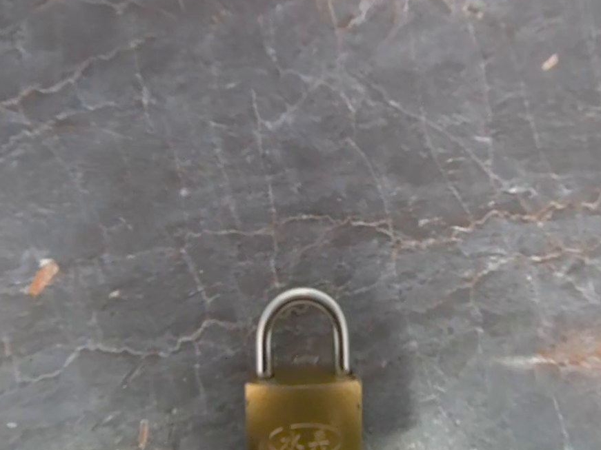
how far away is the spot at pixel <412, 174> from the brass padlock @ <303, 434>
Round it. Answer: Approx. 6 cm.
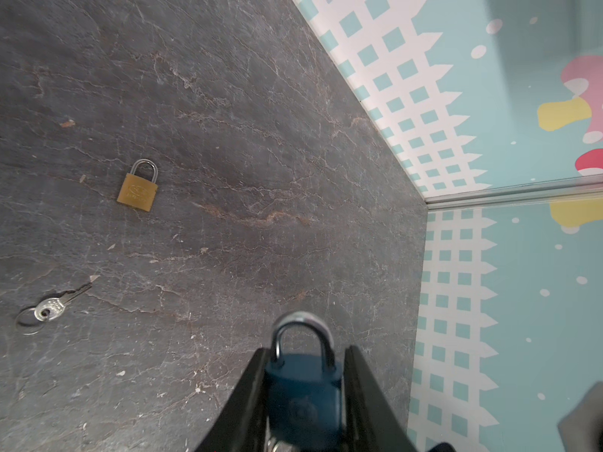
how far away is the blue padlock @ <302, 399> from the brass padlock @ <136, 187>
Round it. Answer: Approx. 21 cm.
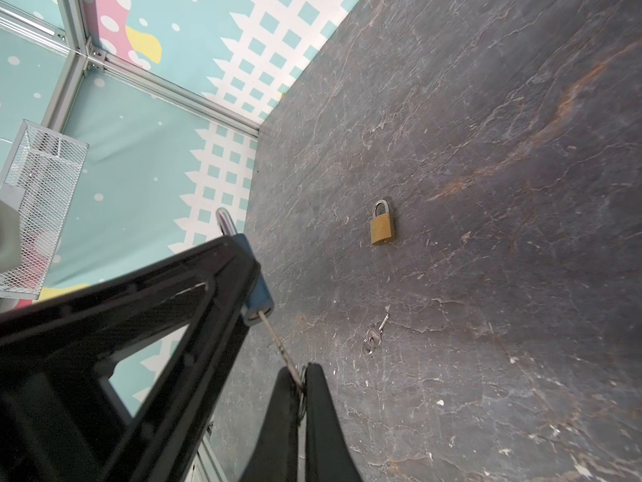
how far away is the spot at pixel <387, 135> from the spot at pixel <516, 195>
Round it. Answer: Approx. 15 cm.
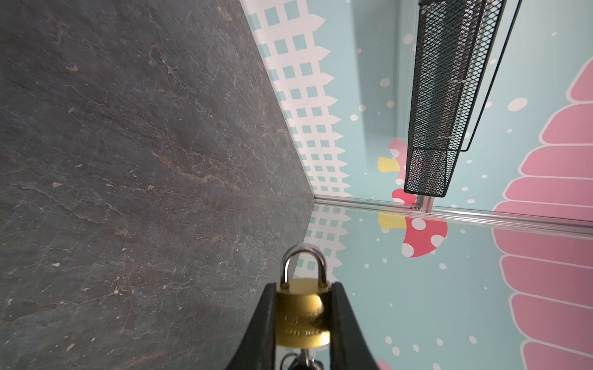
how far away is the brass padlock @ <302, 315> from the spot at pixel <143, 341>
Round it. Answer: Approx. 35 cm.
